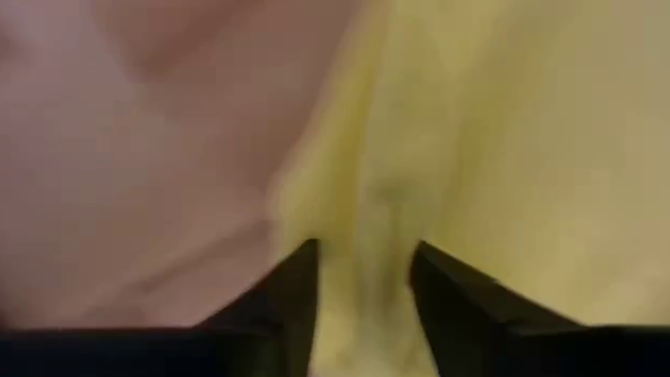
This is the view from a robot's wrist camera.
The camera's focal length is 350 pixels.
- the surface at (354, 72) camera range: 5 inches
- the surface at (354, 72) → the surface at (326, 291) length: 3 inches
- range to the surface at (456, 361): 3 inches
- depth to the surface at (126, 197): 5 inches
